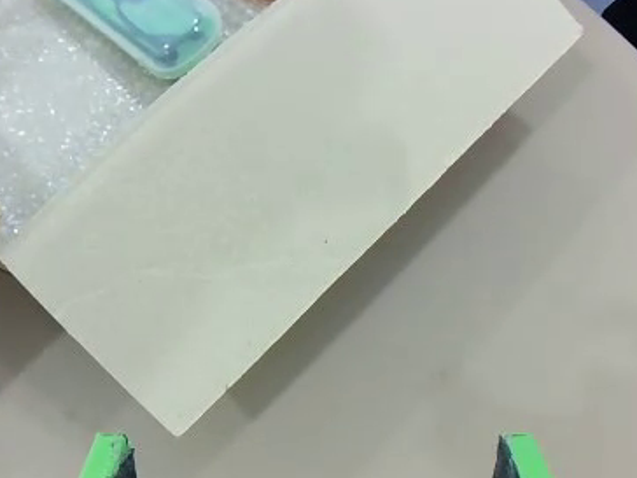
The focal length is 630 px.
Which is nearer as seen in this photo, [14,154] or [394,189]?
[394,189]

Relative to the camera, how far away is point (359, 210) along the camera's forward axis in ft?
1.062

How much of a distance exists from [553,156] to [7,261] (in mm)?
344

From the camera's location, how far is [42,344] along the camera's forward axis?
0.372 metres

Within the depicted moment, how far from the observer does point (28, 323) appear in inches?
14.77

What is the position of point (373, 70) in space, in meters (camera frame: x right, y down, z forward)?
(0.029, -0.091, 0.332)

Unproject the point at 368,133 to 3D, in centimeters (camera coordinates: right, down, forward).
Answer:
(2.6, -5.5, 32.8)

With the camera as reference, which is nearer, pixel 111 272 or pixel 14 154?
pixel 111 272

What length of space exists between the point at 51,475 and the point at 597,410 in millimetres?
350

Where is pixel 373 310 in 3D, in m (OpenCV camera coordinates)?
(0.033, 0.043, 0.382)

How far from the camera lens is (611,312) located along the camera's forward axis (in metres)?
0.385

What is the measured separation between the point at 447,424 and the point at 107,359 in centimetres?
20.2

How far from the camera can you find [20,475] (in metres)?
0.351

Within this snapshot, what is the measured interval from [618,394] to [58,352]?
1.182ft

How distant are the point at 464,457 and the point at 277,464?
113 mm

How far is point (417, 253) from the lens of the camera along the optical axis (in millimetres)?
391

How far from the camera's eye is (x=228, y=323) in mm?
307

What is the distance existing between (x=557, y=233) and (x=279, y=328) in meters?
0.202

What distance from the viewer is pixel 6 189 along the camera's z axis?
0.396 meters

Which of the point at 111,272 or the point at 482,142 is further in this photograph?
the point at 482,142

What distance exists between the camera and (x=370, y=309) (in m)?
0.382
